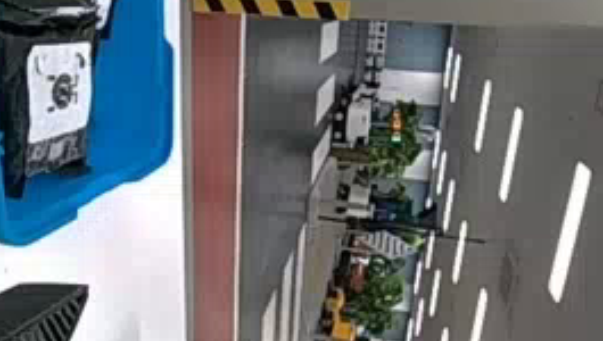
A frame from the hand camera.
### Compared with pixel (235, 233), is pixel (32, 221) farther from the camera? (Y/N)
N.

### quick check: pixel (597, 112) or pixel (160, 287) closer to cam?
pixel (160, 287)

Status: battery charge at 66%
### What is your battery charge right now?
My battery charge is at 66%.

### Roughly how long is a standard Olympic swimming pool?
About 50 metres

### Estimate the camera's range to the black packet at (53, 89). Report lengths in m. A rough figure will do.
0.3

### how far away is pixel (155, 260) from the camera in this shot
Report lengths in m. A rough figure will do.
0.7

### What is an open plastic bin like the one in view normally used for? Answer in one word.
Storage

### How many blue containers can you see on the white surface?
I can see one blue container.

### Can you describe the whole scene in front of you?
The view is turned on its side and shows a white surface with a blue container holding black packaging with white labelling. Beyond it is a large indoor hall with a grey floor marked with white lines, a reddish strip, green plants and various vehicles or machines. Rows of bright strip lights run along the ceiling.

